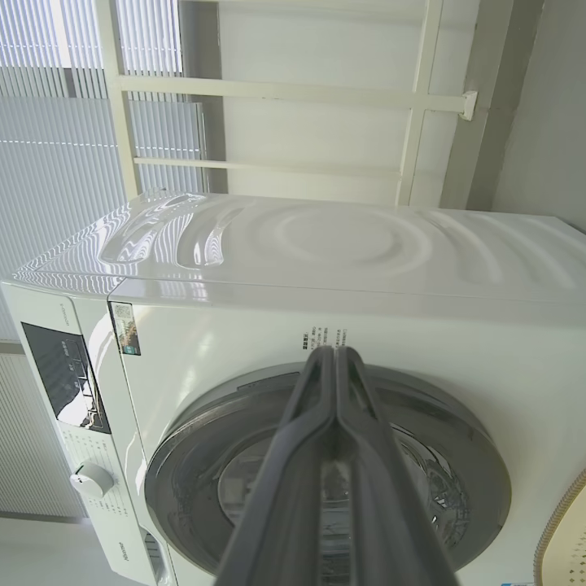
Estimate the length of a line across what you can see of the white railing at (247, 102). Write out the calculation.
Physical size ≈ 91.4 cm
Edges: (110, 102), (474, 102)
Size in pixels = 474 − 110 = 364 px
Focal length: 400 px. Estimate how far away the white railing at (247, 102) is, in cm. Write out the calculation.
Distance from the camera = focal length × physical size ÷ size in pixels = 400 × 91.4 ÷ 364 = 100.4 cm
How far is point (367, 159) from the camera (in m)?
1.121
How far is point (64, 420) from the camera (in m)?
0.485
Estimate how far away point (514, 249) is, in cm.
55.4
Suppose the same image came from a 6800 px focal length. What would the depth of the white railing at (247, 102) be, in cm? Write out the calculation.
Distance from the camera = focal length × physical size ÷ size in pixels = 6800 × 91.4 ÷ 364 = 1707.5 cm
